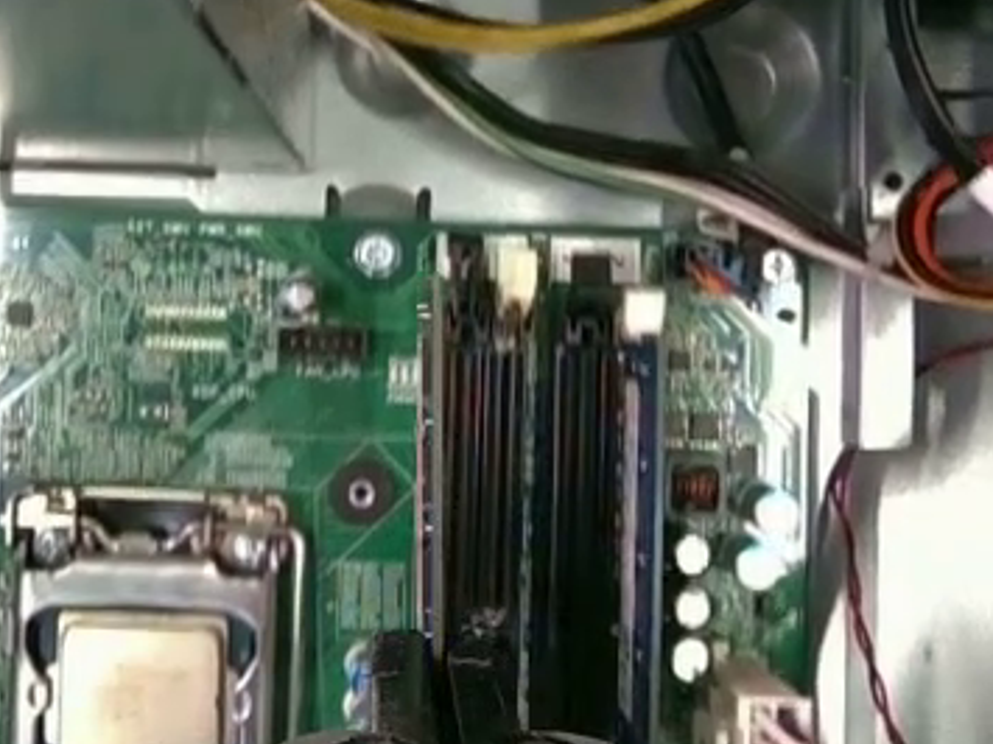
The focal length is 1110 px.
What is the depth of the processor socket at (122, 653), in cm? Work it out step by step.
Physical span ≈ 5.0 cm
Edges: (19, 652), (299, 655)
Apparent span = √((299 − 19)² + (655 − 652)²) = 280 px
Depth = focal length × physical span / apparent span = 1110 × 5.0 / 280 = 19.8 cm
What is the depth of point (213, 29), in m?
0.098
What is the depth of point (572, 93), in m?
0.213
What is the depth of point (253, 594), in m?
0.196
